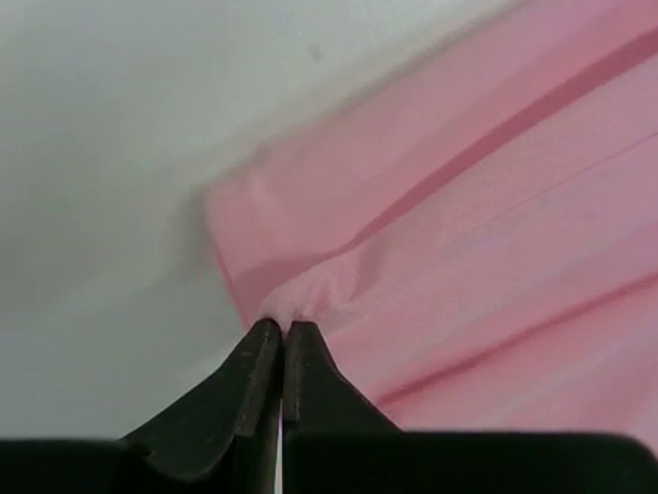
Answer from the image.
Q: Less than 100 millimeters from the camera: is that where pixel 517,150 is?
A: Nope.
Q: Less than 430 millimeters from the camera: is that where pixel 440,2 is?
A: Yep.
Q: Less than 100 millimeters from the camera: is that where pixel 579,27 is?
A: Nope.
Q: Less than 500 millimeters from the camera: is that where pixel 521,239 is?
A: Yep.
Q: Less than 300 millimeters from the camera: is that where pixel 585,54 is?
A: Yep.
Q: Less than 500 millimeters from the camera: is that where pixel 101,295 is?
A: Yep.
